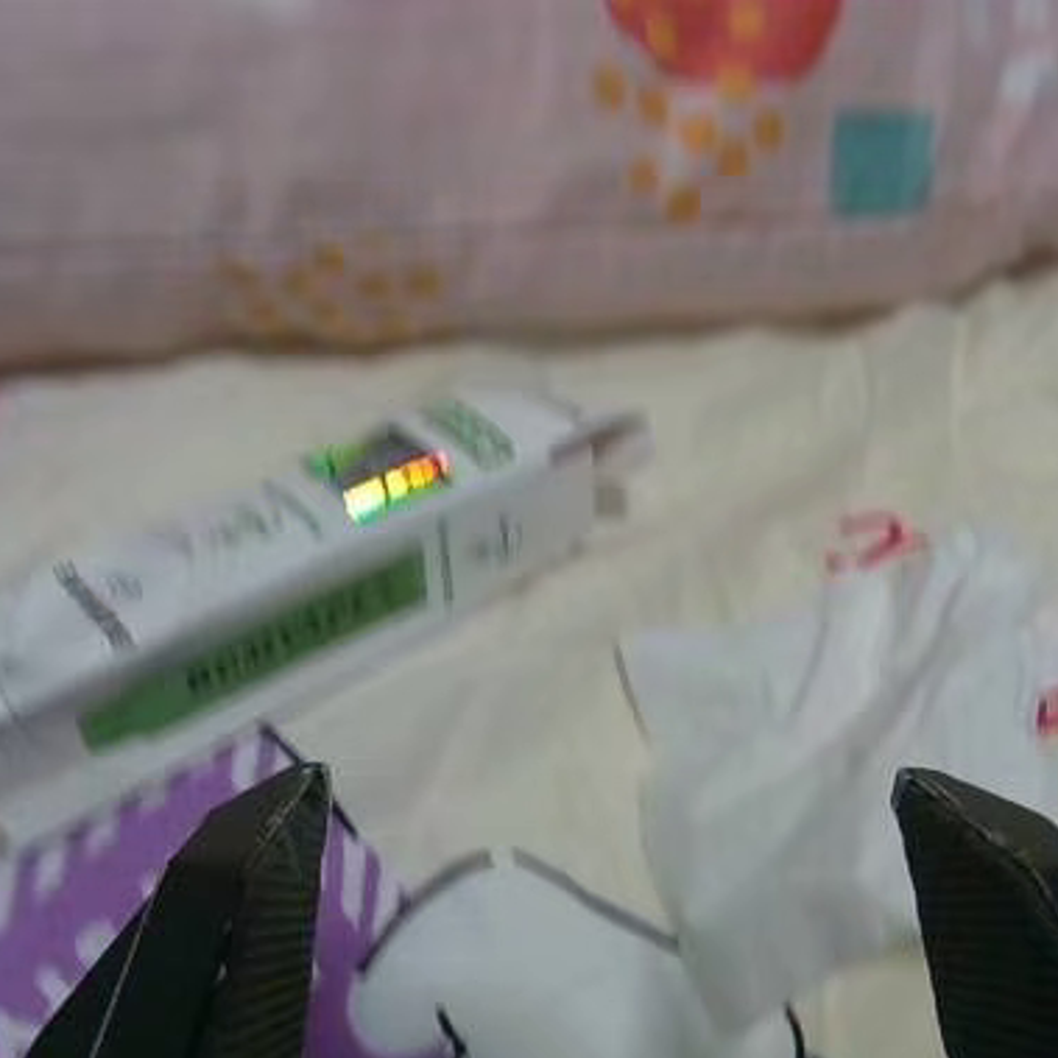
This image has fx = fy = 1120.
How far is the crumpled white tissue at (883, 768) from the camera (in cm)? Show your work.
Real size ~ 8.2 cm
Endpoints: (643, 846), (1034, 720)
Size in pixels = sqrt((1034 - 643)**2 + (846 - 720)**2) = 411 px
Depth = focal length * real size / size in pixels = 1120 * 8.2 / 411 = 22.3 cm
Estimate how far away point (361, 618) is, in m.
0.233
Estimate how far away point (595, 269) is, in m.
0.286
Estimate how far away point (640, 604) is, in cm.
27.0
